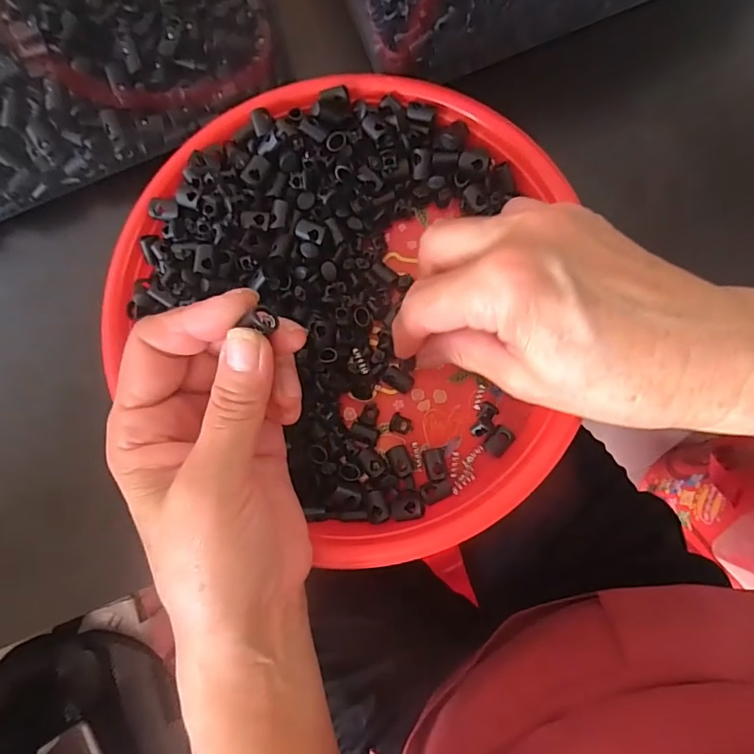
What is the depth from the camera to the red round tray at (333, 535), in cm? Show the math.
Opposite edges: (346, 73), (346, 567)
Actual span across the line of sight ≈ 24.9 cm
Span in the image = 567 − 73 = 494 px
Focal length ≈ 500 px
Depth = focal length × actual span ÷ span in the image = 500 × 24.9 ÷ 494 = 25.2 cm
